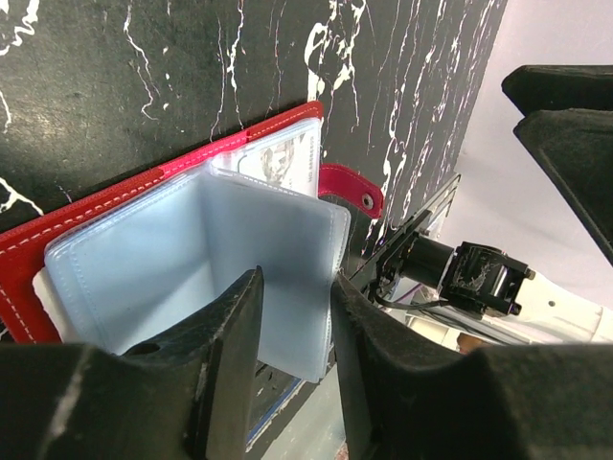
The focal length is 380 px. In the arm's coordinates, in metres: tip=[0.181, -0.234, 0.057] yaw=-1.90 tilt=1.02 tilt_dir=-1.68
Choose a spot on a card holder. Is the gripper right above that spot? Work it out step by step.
Card holder: at (147, 264)
Where the gripper would land: (295, 280)
Gap right in the image ≈ -0.037 m
Gap up in the image ≈ 0.021 m
Image right, in the arm's axes = (cos(yaw), sin(yaw)) = (cos(-1.90), sin(-1.90)) = (-0.323, -0.946)
Image up, in the arm's axes = (-sin(yaw), cos(yaw)) = (0.946, -0.323)
Move = gap right × image right + gap up × image up = -0.037 × (-0.323, -0.946) + 0.021 × (0.946, -0.323) = (0.032, 0.028) m
Goal = tip + move = (0.181, -0.234) + (0.032, 0.028) = (0.213, -0.206) m
Length of the move = √(0.032² + 0.028²) = 0.043 m
Lined up (within 0.02 m)? 0.043 ≥ 0.02, so no
